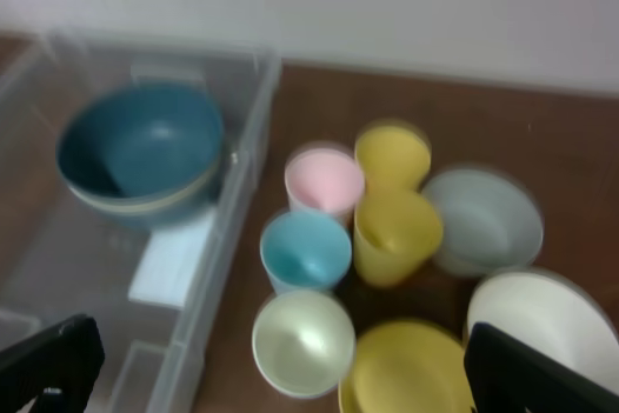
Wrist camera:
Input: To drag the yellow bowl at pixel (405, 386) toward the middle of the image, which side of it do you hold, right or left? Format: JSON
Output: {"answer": "left"}
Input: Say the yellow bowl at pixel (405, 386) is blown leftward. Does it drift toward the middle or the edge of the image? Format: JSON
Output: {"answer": "the middle"}
